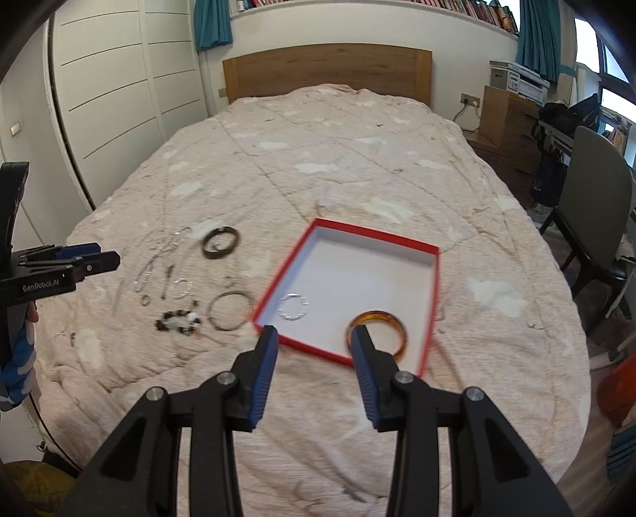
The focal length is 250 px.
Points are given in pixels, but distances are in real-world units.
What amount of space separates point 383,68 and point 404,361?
179.9 cm

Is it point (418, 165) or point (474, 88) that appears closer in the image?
point (418, 165)

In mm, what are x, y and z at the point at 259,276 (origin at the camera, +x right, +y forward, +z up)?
(-82, 359, -12)

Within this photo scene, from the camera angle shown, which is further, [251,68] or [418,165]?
[251,68]

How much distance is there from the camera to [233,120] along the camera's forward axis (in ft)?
3.610

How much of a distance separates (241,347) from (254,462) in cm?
13.9

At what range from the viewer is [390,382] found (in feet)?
0.245

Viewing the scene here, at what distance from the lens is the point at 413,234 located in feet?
1.328

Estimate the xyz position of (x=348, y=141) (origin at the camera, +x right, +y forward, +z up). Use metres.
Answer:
(0.119, 0.773, 0.445)

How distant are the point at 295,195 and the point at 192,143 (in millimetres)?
775

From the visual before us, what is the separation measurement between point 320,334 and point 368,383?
220 millimetres

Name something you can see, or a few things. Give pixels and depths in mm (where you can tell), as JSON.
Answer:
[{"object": "bead bracelet", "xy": [179, 320]}, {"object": "wooden headboard", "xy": [326, 68], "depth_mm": 1291}, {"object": "red box", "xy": [284, 271], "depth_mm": 333}, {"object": "amber bangle", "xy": [382, 315]}, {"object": "grey chair", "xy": [596, 191]}, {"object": "thin silver bangle", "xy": [213, 314]}]

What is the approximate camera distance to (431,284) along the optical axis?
0.326 m

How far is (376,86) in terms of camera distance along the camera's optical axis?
132.4 cm

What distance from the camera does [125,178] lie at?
1043 millimetres

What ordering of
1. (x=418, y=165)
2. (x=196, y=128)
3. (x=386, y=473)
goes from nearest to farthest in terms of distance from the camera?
(x=386, y=473) < (x=418, y=165) < (x=196, y=128)

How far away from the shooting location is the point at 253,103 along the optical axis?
50.98 inches

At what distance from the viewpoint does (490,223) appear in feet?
1.355
